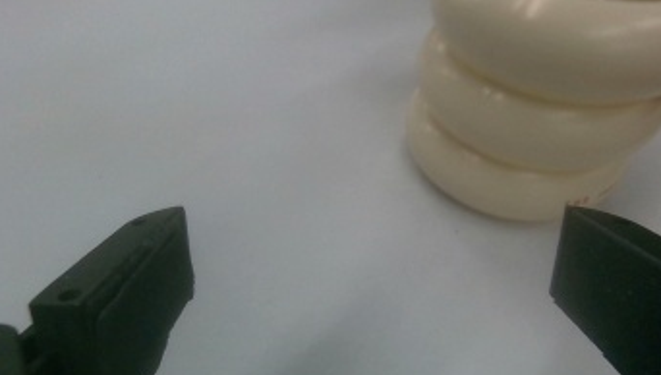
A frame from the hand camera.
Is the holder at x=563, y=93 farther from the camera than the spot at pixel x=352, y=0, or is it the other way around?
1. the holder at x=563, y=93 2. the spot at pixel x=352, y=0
2
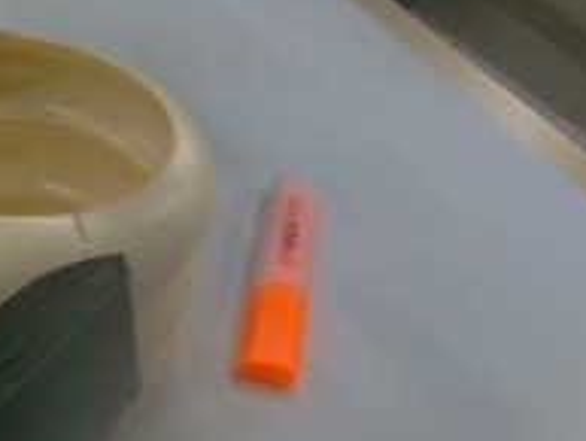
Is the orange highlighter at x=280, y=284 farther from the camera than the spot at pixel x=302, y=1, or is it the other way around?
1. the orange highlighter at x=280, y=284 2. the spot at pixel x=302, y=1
2
